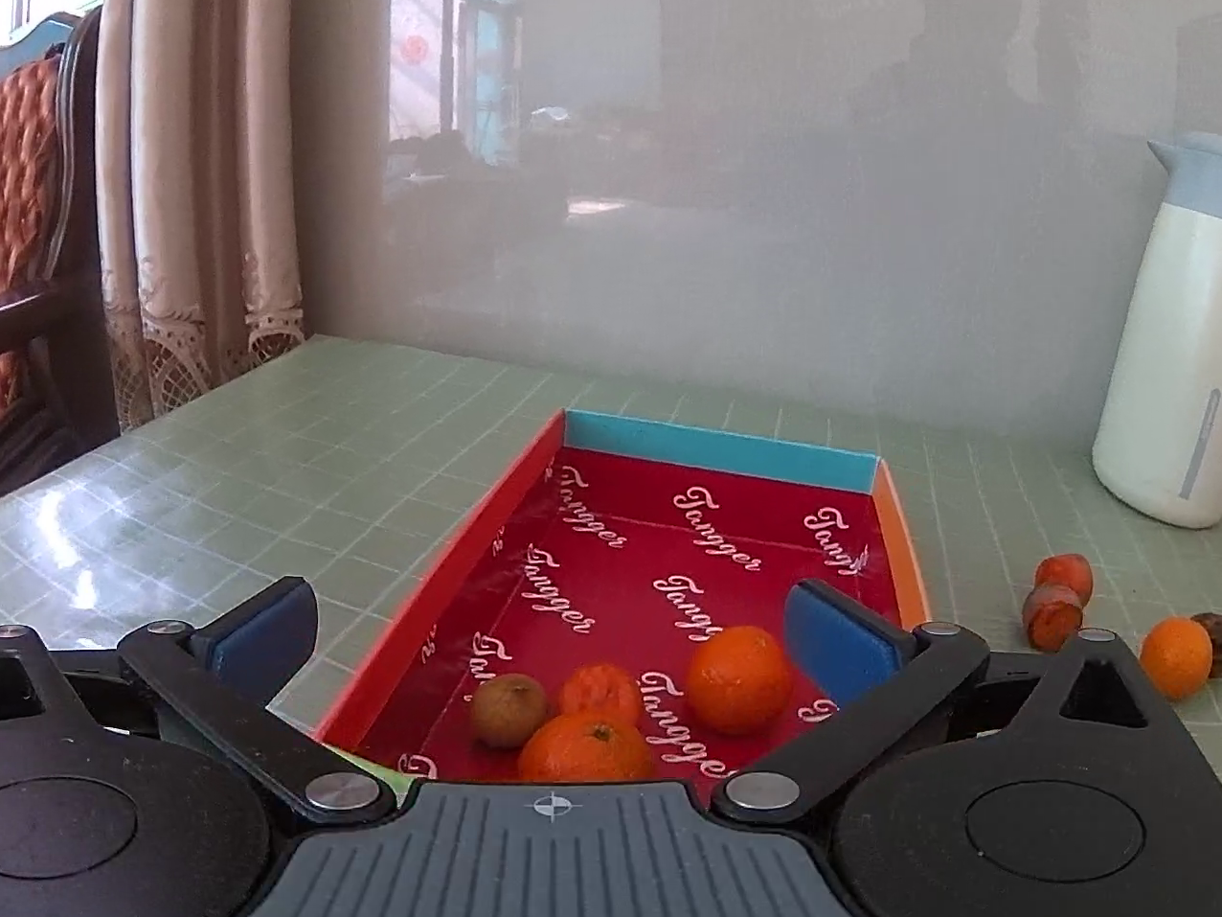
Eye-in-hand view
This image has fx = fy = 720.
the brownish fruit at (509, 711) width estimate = 3 centimeters
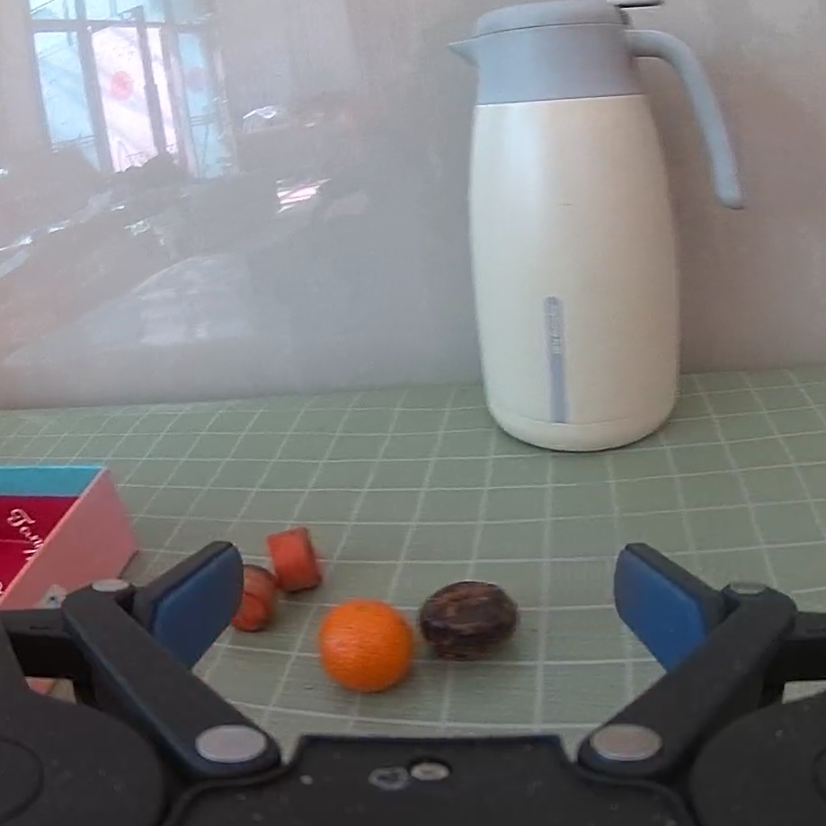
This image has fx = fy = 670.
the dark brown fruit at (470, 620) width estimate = 4 centimeters
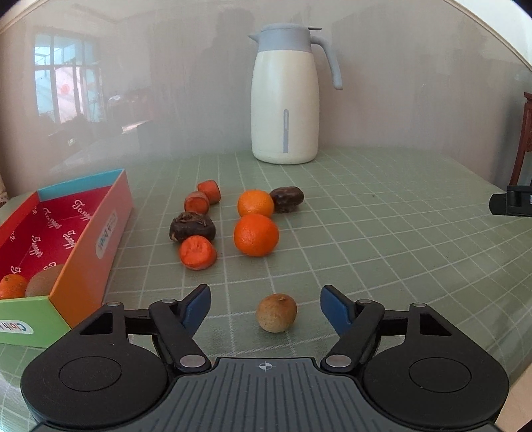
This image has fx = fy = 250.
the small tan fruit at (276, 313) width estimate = 3 centimeters
